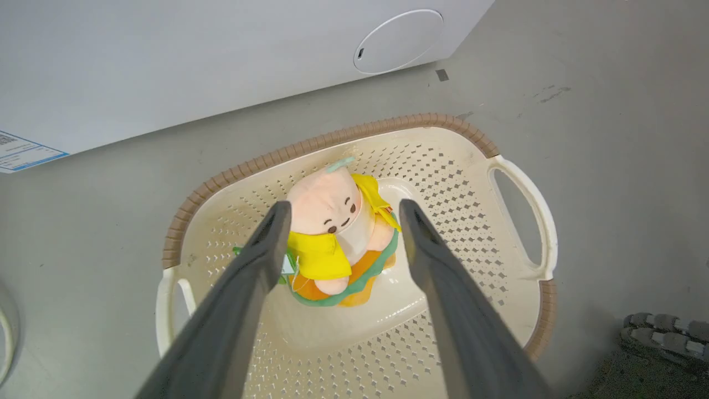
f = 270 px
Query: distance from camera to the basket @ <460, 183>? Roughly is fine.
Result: 29 cm.
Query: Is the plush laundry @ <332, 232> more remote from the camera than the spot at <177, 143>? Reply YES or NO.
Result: NO.
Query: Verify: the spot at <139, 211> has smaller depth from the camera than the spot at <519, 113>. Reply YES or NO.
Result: YES.
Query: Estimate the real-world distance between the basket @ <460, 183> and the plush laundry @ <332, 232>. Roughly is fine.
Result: 16 cm.
